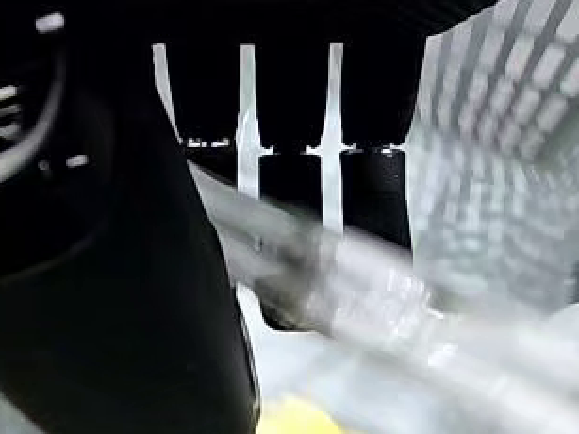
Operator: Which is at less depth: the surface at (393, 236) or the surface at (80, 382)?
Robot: Weighing the surface at (393, 236) against the surface at (80, 382) for camera distance, the nearer is the surface at (80, 382).
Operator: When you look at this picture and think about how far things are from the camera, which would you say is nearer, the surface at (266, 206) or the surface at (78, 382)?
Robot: Between the surface at (266, 206) and the surface at (78, 382), the lens is nearest to the surface at (78, 382).
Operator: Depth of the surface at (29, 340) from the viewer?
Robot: The distance between the camera and the surface at (29, 340) comes out to 67mm.
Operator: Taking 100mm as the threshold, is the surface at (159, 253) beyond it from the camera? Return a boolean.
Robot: false
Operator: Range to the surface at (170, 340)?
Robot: Measured from the camera, the surface at (170, 340) is 74mm away.
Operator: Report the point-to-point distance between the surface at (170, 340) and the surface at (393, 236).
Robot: From the surface at (170, 340) to the surface at (393, 236) it is 54mm.
